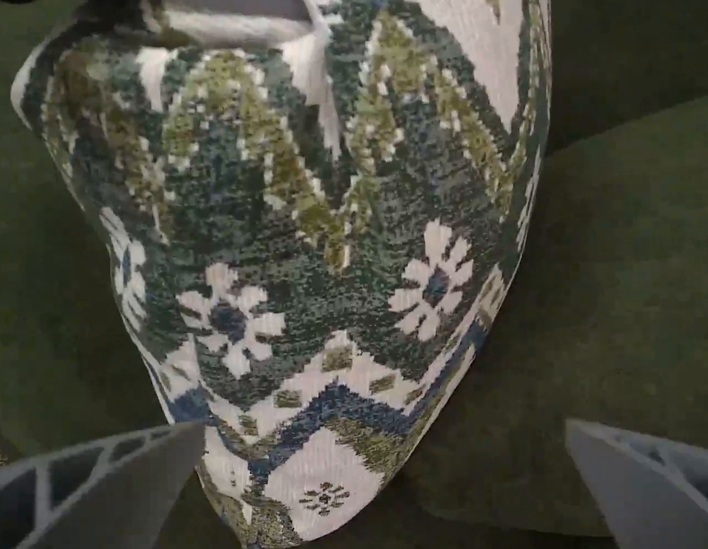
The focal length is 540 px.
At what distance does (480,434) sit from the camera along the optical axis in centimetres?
31.1

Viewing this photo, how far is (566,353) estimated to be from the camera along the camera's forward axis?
0.307 metres

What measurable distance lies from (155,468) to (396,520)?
12.55 inches

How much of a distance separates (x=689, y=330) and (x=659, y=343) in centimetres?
1.8

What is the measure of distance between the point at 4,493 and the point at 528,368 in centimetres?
29.2

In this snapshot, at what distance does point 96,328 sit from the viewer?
0.455 m

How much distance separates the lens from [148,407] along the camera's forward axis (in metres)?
0.421

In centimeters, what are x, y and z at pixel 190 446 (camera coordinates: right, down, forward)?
(-3.3, 3.4, 10.4)

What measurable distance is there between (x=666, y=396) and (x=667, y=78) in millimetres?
492

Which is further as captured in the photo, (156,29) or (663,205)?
(663,205)

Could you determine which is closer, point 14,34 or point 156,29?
point 156,29

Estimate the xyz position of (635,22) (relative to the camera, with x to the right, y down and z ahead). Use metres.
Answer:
(0.329, -0.299, 0.582)

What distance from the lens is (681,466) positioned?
0.259ft

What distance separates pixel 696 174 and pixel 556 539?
0.310 metres

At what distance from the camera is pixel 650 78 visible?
23.31 inches

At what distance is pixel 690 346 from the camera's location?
263 millimetres

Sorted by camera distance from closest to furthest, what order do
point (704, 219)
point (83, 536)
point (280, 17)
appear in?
point (83, 536) → point (280, 17) → point (704, 219)

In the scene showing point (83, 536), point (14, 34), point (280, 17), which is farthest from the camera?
point (14, 34)

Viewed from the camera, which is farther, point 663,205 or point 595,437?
point 663,205

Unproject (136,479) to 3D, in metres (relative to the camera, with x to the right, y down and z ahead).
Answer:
(-0.037, 0.035, 0.089)

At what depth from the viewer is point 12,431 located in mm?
458

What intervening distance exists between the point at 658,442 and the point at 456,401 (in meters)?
0.248

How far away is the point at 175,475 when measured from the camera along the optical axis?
0.327 ft
